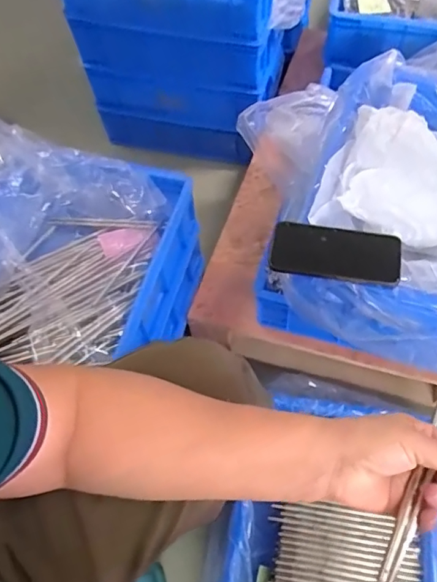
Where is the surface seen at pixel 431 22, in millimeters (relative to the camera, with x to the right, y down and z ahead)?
(424, -519, 963)

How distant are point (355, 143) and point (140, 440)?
0.505 meters

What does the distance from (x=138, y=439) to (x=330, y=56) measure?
945 millimetres

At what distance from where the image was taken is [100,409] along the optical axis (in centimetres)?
35.9

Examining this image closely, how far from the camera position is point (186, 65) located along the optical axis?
1.062 meters

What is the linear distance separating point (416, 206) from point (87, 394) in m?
0.506

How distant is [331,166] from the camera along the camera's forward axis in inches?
26.30

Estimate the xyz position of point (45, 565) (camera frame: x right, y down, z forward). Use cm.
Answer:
(-13.3, 21.6, 36.9)

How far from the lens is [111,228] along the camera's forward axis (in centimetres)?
84.2

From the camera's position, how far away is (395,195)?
0.658 metres

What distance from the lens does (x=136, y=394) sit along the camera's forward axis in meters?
0.365

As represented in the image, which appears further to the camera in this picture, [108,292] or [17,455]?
[108,292]

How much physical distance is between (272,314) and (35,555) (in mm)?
543

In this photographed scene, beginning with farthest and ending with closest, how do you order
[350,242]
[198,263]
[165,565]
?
[198,263]
[165,565]
[350,242]

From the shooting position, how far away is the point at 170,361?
0.437m

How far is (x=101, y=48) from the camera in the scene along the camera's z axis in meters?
1.101

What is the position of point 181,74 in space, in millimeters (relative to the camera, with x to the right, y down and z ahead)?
(-68, -445, 1083)

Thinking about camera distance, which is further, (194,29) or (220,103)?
(220,103)

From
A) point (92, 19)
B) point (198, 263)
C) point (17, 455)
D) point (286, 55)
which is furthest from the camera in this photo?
point (286, 55)

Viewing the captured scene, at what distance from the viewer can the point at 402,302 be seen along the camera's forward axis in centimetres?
57.2

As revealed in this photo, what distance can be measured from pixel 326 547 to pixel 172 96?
96.7cm

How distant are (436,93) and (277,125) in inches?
10.31
